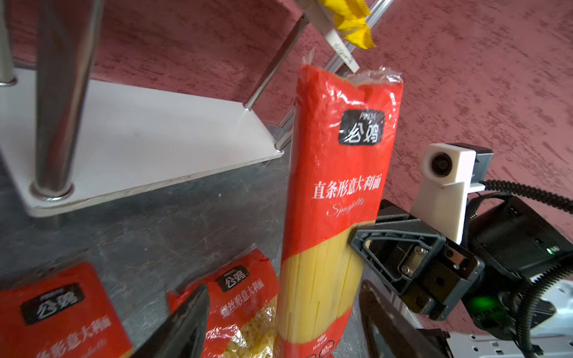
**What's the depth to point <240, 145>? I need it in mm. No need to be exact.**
480

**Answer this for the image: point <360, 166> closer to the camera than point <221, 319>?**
Yes.

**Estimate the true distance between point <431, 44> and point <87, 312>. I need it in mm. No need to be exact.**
921

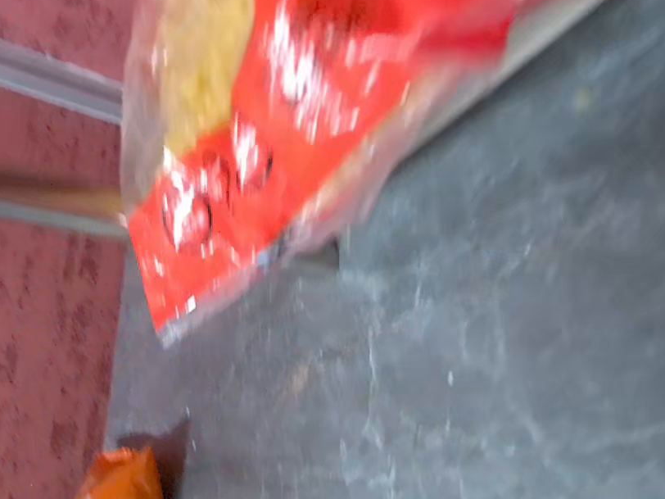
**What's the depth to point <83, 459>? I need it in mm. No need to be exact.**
630

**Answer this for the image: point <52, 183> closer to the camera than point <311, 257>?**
Yes.

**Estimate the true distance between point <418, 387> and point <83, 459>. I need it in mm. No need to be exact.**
553

